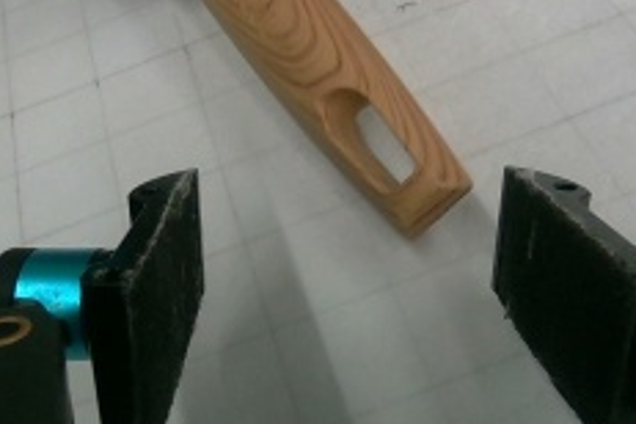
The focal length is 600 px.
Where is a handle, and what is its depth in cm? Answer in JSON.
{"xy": [284, 15], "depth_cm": 12.1}
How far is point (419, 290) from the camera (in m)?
0.112
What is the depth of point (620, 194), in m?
0.113
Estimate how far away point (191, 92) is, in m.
0.146
